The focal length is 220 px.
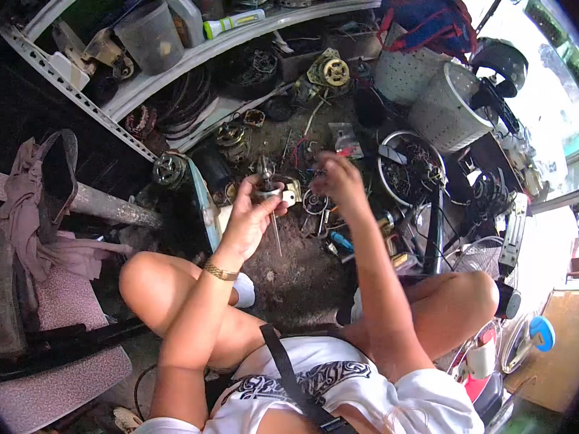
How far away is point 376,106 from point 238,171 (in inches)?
25.41

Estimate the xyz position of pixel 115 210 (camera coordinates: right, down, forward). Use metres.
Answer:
(-0.420, -0.017, 0.421)

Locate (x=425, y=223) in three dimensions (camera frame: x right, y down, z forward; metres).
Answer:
(0.531, 0.026, 0.760)

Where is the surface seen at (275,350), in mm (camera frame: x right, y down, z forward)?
(-19, 202, 296)

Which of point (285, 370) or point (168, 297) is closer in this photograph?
point (285, 370)

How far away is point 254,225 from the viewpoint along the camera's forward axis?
330 millimetres

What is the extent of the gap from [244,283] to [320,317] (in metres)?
0.299

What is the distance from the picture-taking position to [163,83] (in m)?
0.435

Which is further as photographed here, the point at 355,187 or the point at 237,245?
the point at 355,187

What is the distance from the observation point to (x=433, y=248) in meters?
0.573

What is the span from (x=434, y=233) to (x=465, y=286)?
1.034 ft

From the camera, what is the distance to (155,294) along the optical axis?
302 mm

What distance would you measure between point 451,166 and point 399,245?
1.371ft

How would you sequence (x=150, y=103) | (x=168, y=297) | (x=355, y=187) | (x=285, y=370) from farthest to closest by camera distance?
(x=150, y=103) > (x=355, y=187) > (x=168, y=297) > (x=285, y=370)

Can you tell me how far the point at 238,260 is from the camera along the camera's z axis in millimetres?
327

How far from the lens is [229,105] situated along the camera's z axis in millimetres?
781

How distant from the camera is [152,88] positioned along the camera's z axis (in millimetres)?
428

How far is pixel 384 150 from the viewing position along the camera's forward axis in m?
0.712

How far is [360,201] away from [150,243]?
2.503ft

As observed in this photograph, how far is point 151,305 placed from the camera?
295mm

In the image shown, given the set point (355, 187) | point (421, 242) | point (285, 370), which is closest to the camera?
point (285, 370)

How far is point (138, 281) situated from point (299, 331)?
1.919 feet

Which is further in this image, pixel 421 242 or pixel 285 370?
pixel 421 242
